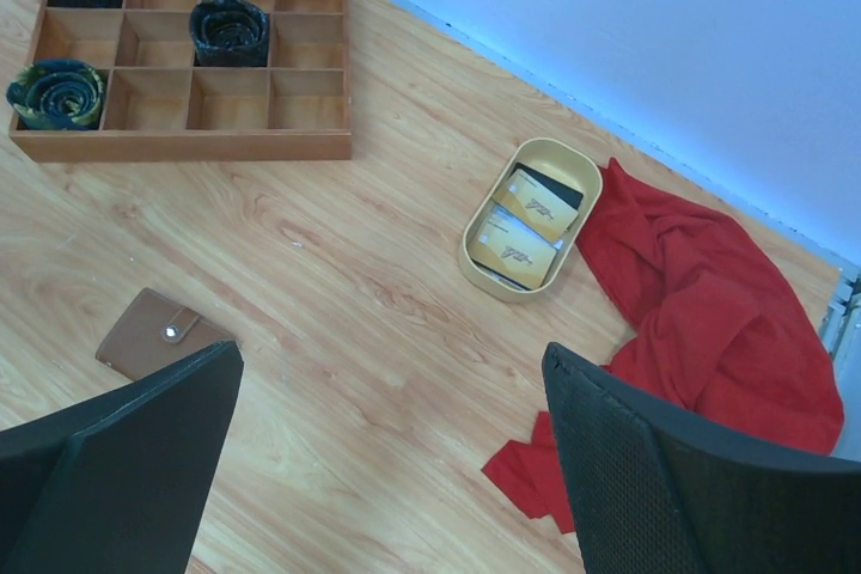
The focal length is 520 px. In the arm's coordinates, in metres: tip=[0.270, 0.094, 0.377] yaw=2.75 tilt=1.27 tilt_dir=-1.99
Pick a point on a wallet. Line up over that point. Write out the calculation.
Wallet: at (163, 331)
Spot straight below the gripper: (360, 455)
Error right in the picture: about -0.190 m
Error up in the picture: about 0.106 m
Picture right, in the arm's axes = (cos(yaw), sin(yaw)) = (cos(2.75), sin(2.75)) = (-0.924, 0.382)
Picture up, in the arm's axes = (-sin(yaw), cos(yaw)) = (-0.382, -0.924)
Move = error right * picture right + error up * picture up = -0.190 * (-0.924, 0.382) + 0.106 * (-0.382, -0.924) = (0.135, -0.171) m
Goal = tip + move = (0.270, 0.094) + (0.135, -0.171) = (0.405, -0.077) m
Distance to move = sqrt(0.135^2 + (-0.171)^2) = 0.218 m
Lined up to begin with (within 0.02 m)? 0.218 >= 0.02, so no
